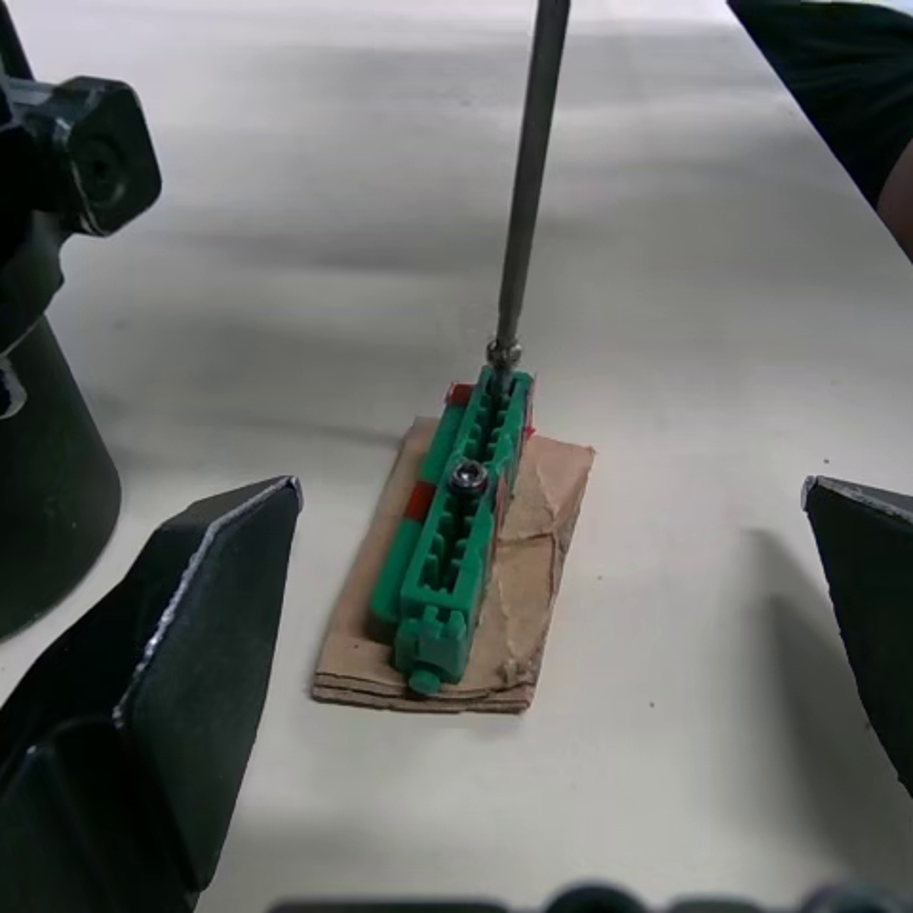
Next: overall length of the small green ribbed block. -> close to 43 millimetres
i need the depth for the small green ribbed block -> It's about 85 millimetres away.
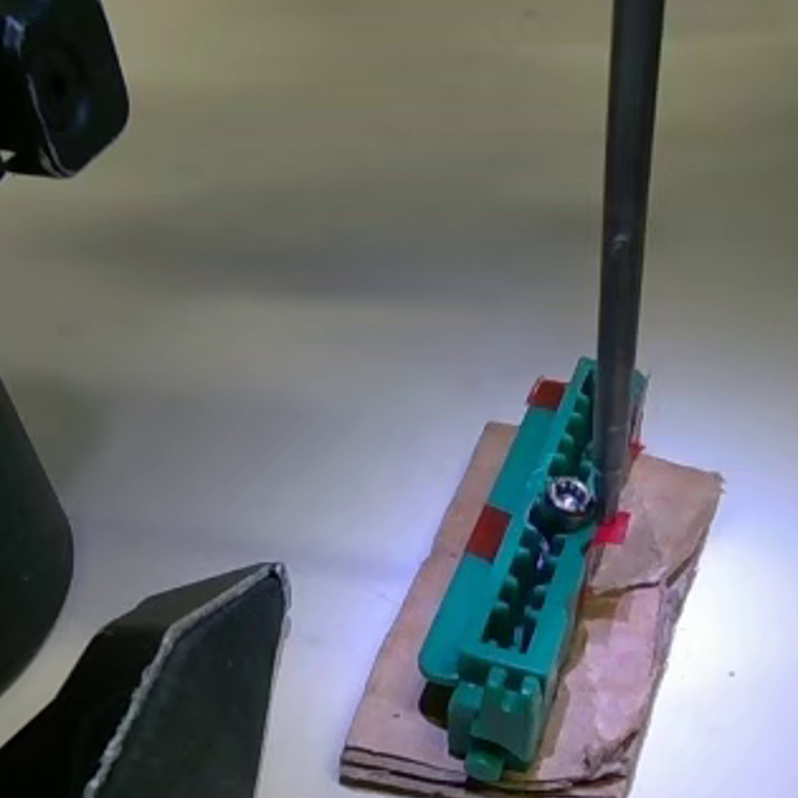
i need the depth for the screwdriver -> It's about 65 millimetres away.
